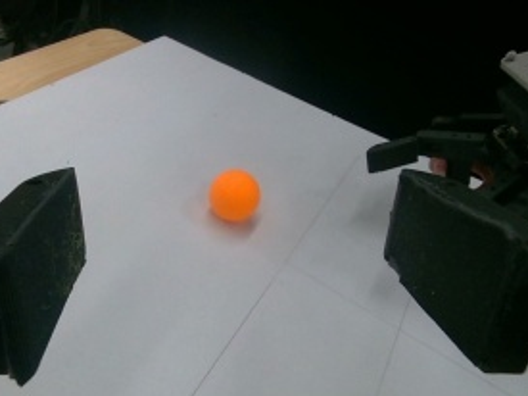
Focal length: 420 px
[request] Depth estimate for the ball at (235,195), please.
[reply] 31.1cm
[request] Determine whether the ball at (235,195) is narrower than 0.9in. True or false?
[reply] false
